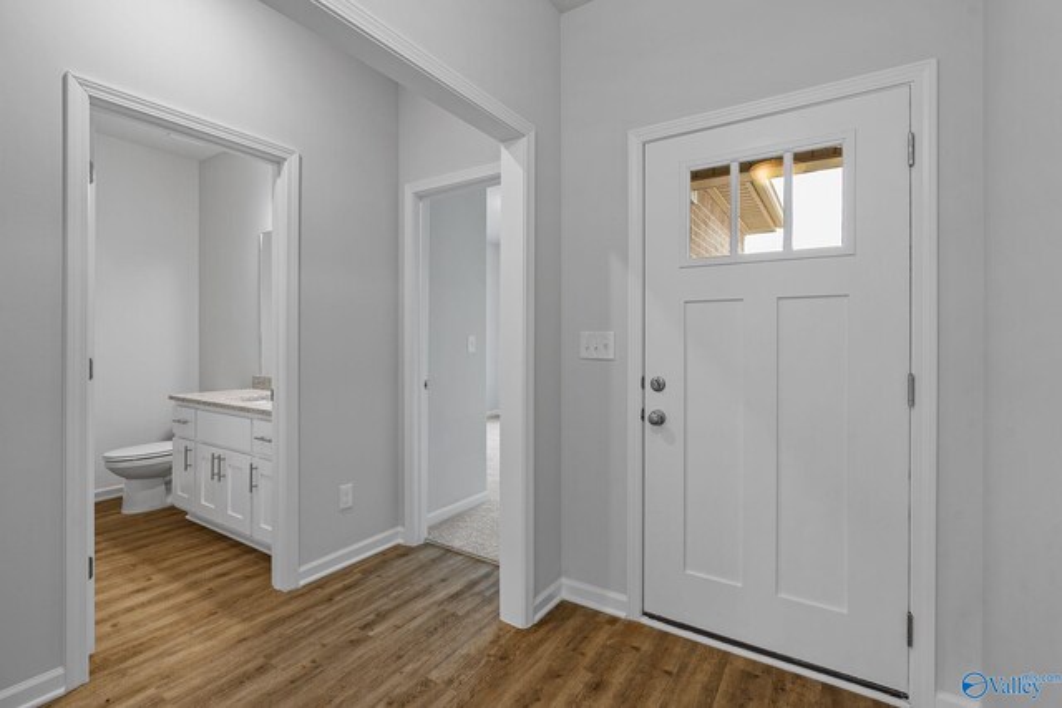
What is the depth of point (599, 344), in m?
2.26
